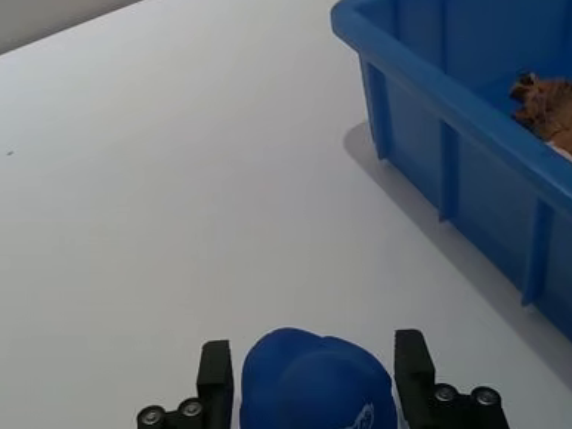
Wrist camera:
Q1. Does the small blue rounded toy at x=317, y=403 fall at a range of less than 0.07 m from the camera?
A1. No.

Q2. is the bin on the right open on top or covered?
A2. open on top

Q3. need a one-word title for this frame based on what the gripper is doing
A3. Grasping

Q4. Estimate how far from the lens the surface at x=534, y=386 is. [m] Answer in a sentence.
A4. The estimated depth of the surface at x=534, y=386 from the camera is 0.180 m.

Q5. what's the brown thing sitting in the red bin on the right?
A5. The bin is blue, not red, and the brown thing in it is only partly visible, so I can't tell what it is.

Q6. Is the surface at x=178, y=136 at less than 0.69 m from the camera?
A6. Yes.

